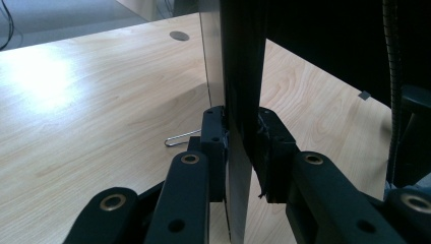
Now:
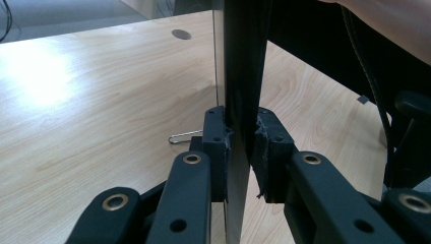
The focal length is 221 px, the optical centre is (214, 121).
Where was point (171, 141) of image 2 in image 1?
[167, 144]
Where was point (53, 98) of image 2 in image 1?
[52, 103]
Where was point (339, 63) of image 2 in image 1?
[339, 59]
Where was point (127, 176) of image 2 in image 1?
[126, 179]
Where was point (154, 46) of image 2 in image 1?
[152, 48]
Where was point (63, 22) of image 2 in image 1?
[64, 27]
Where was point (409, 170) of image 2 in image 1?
[412, 166]
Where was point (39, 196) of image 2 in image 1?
[39, 202]
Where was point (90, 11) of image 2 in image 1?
[91, 15]
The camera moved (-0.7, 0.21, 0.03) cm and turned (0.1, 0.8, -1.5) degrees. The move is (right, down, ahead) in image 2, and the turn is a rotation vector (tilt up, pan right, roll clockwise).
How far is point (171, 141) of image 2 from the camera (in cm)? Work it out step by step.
Match in image 1: (167, 144)
Lens distortion: small
With the camera's turn undone = (167, 144) rotated by (-0.1, -0.8, 1.5) degrees = (163, 143)
Shift in x = 163 - 171 = -8 px, too small to triangulate
Estimated depth ≈ 30.7 cm
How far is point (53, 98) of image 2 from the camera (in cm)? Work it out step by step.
Match in image 1: (52, 103)
Lens distortion: small
With the camera's turn undone = (52, 103) rotated by (-0.1, -0.8, 1.5) degrees = (48, 99)
Shift in x = 48 - 53 = -5 px, too small to triangulate
Estimated depth ≈ 30.2 cm
